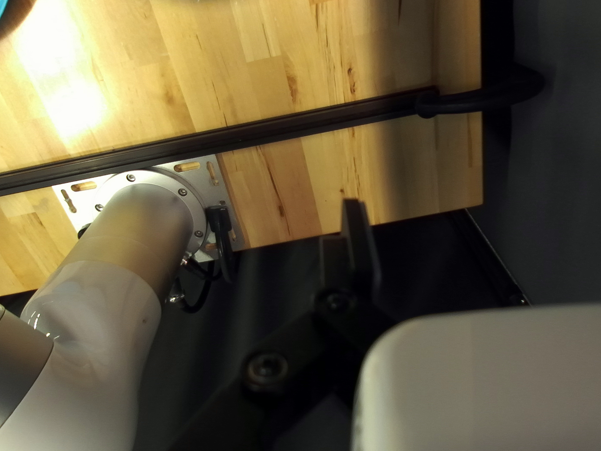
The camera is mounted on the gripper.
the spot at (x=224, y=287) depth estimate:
64.4 cm
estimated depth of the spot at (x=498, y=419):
6.1 cm
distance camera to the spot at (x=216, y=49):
42.5 cm
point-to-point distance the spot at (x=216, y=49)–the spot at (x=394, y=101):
18.1 cm
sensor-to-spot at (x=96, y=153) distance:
47.9 cm
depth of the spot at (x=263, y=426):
8.5 cm
